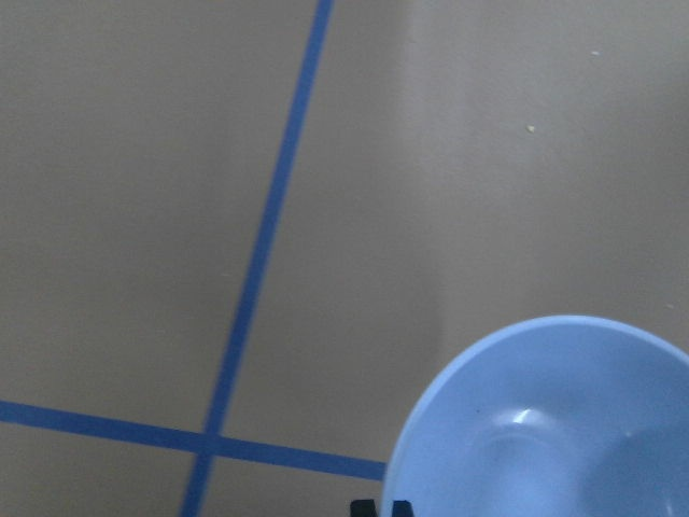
[request] distance camera the surface at <508, 261>
[centimetres] A rough figure will do.
[reply] 32 centimeters
[request] distance camera the surface at <220, 261>
[centimetres] A rough figure will do.
[reply] 28 centimeters
[request] distance camera the surface at <661, 61>
[centimetres] A rough figure will do.
[reply] 37 centimeters
[request] distance camera the surface at <255, 312>
[centimetres] A rough figure will do.
[reply] 28 centimeters
[request] distance camera the surface at <82, 409>
[centimetres] A rough figure will do.
[reply] 26 centimeters
[request] distance camera the surface at <412, 97>
[centimetres] A rough figure will do.
[reply] 33 centimeters
[request] Tell me the distance from the camera to the surface at <670, 377>. [centimetres] A rough figure will do.
[reply] 19 centimeters
